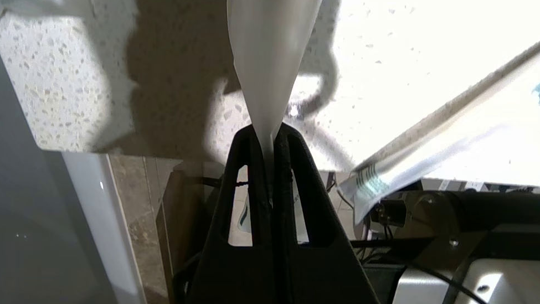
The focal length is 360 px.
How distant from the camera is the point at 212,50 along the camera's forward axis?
0.208m

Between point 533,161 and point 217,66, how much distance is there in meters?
0.219

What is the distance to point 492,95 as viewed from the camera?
22.4 cm

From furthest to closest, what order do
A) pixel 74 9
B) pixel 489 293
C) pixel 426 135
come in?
1. pixel 489 293
2. pixel 426 135
3. pixel 74 9

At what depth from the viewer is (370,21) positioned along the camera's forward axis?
20.0 centimetres

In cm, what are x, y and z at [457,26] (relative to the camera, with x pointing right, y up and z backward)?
(10.0, 6.8, -20.2)

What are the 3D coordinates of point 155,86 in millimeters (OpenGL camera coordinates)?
(-73, 42, -223)

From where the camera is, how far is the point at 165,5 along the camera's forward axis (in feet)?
0.633

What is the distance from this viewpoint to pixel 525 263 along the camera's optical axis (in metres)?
0.357

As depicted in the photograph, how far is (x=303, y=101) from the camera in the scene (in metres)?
0.231

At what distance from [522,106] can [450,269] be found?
186mm

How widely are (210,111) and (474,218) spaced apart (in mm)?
346

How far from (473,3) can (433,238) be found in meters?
0.258

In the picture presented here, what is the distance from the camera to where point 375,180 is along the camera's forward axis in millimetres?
249

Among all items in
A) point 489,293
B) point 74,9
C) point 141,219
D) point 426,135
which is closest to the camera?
point 74,9

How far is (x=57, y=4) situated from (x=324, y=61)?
155 millimetres

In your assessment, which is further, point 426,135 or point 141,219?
point 141,219

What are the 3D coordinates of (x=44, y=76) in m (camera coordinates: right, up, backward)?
(-0.145, 0.049, -0.218)

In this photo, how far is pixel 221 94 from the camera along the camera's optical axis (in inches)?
8.96

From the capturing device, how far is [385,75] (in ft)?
0.720

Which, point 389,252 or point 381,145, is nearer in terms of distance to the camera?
point 381,145

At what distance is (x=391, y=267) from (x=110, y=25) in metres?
0.313

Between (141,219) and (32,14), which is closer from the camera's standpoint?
(32,14)
